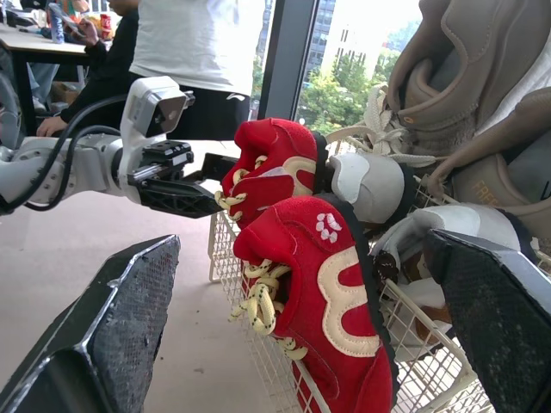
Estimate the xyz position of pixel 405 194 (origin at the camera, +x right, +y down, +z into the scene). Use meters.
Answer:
(0.095, -0.010, 0.243)

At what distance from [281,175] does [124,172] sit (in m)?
0.153

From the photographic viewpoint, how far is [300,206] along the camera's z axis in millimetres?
183

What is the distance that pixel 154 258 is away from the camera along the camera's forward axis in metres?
0.084

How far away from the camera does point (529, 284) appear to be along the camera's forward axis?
0.064 m

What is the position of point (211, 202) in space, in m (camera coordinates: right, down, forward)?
(-0.054, -0.005, 0.285)

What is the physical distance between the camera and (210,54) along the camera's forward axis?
0.907m

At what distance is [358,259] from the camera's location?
18.0cm

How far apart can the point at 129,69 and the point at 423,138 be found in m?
0.931

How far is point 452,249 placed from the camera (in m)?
0.087

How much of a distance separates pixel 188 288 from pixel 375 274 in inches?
8.88

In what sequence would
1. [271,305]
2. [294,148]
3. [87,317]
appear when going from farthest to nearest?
[294,148] → [271,305] → [87,317]

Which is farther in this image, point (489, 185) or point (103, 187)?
point (103, 187)

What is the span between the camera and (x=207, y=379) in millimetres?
283

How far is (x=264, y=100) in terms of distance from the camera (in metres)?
0.935

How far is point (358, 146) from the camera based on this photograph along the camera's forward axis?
32.3cm

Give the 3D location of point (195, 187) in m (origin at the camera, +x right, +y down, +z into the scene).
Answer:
(-0.068, -0.018, 0.289)

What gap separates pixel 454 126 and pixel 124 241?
37.2 centimetres

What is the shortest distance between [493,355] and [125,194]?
12.20 inches

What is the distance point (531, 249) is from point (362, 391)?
121 millimetres

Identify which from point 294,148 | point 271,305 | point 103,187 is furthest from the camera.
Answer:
point 103,187

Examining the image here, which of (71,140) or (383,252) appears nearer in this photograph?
(383,252)

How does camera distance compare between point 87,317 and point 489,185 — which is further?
point 489,185
